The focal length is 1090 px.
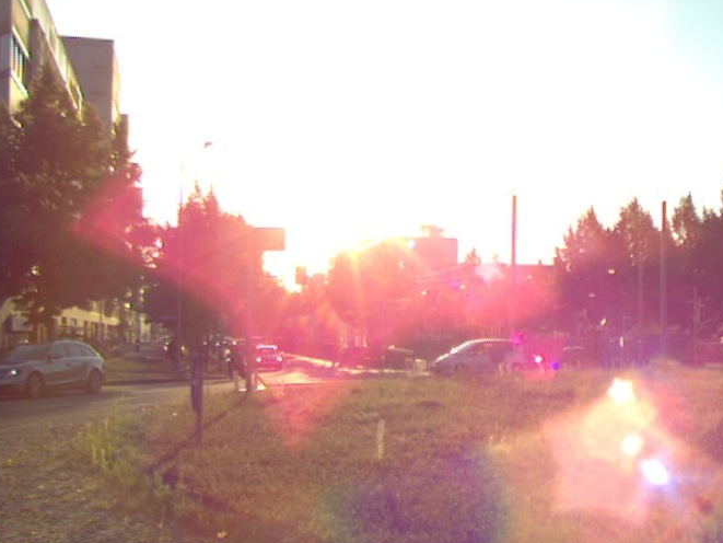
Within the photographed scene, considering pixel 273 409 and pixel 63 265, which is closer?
pixel 273 409

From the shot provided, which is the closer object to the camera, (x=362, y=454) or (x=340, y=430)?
(x=362, y=454)

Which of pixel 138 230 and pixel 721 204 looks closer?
pixel 138 230

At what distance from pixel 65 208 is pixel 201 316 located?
27590 millimetres

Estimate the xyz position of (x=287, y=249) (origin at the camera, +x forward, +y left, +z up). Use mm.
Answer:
(20487, 1311, 399)

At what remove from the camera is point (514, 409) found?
51.6ft

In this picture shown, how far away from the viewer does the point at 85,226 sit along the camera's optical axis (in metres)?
45.8

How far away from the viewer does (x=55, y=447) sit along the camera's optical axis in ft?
45.9

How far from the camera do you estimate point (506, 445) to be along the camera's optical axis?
1094 centimetres

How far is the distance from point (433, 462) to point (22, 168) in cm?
3793

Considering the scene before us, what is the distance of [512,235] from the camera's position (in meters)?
53.7

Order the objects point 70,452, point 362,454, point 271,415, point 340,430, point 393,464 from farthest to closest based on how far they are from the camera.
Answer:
point 271,415 → point 340,430 → point 70,452 → point 362,454 → point 393,464

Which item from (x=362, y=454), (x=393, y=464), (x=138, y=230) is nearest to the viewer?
(x=393, y=464)

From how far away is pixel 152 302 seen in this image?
74.1 meters

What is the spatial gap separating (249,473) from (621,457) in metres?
3.57

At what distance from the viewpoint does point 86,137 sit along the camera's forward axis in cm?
4561

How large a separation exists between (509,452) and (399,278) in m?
68.0

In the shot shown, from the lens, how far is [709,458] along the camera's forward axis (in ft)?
31.5

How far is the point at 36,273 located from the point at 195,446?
4004 cm

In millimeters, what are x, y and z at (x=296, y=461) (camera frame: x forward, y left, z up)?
(10389, 578, -1744)

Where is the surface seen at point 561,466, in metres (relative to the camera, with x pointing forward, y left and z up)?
(9.43, -1.78, -1.67)

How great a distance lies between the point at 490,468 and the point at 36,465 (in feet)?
16.7

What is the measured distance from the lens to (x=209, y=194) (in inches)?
2940
